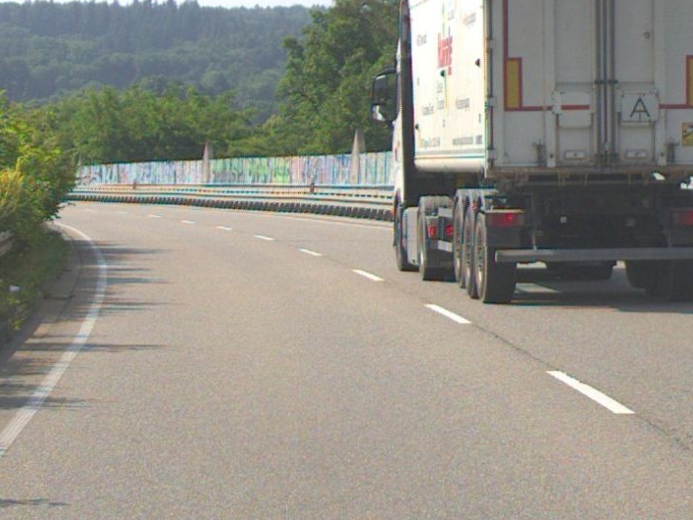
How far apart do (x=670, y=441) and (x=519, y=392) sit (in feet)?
12.9

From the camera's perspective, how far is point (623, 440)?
60.0ft

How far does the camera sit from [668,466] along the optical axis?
1680 centimetres

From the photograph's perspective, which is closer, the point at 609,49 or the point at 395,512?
the point at 395,512

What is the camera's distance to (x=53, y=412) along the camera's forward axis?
20695 millimetres

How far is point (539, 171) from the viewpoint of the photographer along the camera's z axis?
114ft

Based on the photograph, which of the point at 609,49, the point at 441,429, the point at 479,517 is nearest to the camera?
the point at 479,517

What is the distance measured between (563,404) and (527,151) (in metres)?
13.7

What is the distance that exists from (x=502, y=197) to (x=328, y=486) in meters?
22.0

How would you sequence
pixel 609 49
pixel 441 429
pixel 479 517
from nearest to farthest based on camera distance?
pixel 479 517 → pixel 441 429 → pixel 609 49

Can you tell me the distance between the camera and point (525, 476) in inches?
639

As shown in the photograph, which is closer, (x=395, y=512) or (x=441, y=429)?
(x=395, y=512)

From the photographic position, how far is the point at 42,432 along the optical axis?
1910 centimetres

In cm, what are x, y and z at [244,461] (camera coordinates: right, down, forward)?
(-53, 103, 1738)

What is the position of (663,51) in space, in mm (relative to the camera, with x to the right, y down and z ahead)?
(3261, -2137, 34608)

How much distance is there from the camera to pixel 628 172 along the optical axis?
114 feet

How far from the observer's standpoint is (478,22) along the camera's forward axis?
3991cm

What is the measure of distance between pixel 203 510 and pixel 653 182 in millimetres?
20717

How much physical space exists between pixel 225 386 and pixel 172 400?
1.51 meters

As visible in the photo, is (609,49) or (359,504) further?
(609,49)

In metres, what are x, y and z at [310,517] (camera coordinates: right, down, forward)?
(-0.15, 1.11, 14.53)

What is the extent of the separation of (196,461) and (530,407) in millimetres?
3861

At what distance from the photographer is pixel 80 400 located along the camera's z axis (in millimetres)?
21722
